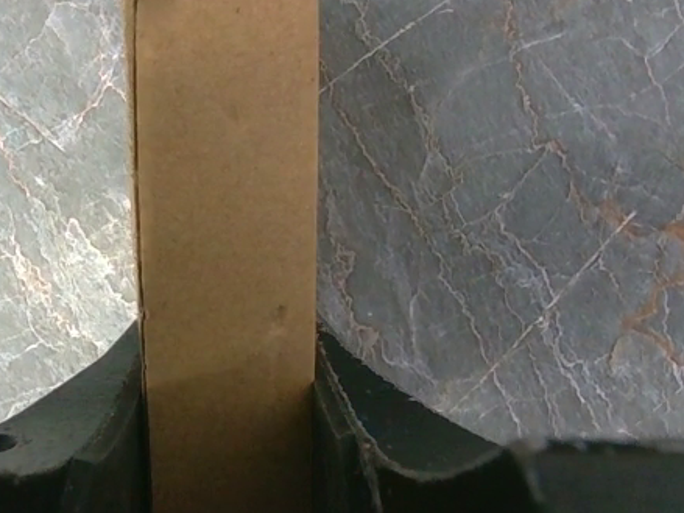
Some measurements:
Query: Judge whether the spot at pixel (271, 309) lies more than 2 in away from the camera.
Result: yes
Query: How far from the camera would you say the spot at pixel (284, 301) is (inches)? Digits only.
Result: 3.7
Query: Estimate how far from the lens the spot at pixel (293, 278) is. In inches, please. Digits only.
Result: 3.7
Query: Check whether the distance from the camera to the spot at pixel (234, 265) exceeds 2 in.
Result: yes
Query: depth from camera for the spot at pixel (176, 113)
In inches, please. Digits only.
Result: 3.3
Query: Is the spot at pixel (340, 456) less than 7 in from the camera?
Result: yes
Query: What's the range from the camera to the spot at pixel (323, 250) (inches)? Digits only.
Result: 7.4
Query: Estimate how far the spot at pixel (234, 265) lies from the spot at pixel (340, 456) in the physical scene. In inches, please. Digits only.
Result: 1.2
